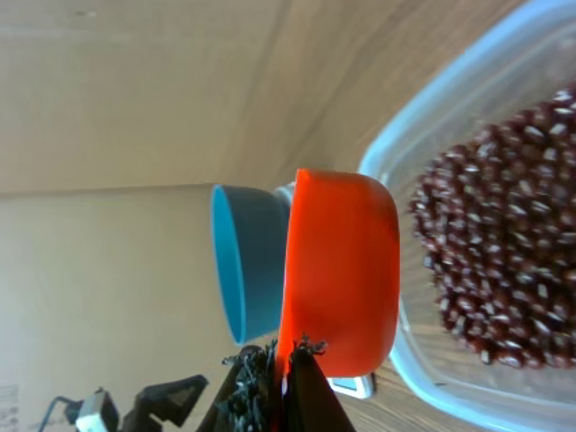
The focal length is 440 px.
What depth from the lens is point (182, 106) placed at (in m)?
0.75

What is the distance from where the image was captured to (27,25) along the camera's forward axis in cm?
49.9

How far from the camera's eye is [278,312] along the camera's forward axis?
41.3 centimetres

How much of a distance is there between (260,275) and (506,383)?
0.805 feet

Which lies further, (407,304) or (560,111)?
(407,304)

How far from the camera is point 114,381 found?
3.792ft

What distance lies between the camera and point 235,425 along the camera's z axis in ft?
0.20

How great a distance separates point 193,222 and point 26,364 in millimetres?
550

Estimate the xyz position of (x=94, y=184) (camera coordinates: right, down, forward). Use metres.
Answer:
(-0.488, -0.079, 1.104)

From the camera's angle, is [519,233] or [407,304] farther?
[407,304]

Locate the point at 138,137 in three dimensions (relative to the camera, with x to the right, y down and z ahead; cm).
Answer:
(-29.0, -15.3, 85.3)

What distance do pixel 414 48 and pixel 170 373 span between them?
3.672 ft

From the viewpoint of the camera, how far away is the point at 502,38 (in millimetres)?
121

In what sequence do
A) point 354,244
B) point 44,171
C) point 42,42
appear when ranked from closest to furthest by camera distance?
point 354,244
point 42,42
point 44,171

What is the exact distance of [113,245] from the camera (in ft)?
3.87

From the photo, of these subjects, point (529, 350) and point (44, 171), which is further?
point (44, 171)

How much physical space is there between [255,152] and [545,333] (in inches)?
23.97

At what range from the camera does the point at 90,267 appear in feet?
3.82

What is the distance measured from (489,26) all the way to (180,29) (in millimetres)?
421

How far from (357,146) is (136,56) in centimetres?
37.5

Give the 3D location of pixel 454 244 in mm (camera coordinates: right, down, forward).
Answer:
(73, 12, 192)

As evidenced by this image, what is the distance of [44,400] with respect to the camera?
1115mm

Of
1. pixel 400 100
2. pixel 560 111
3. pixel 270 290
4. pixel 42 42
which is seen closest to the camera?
pixel 560 111
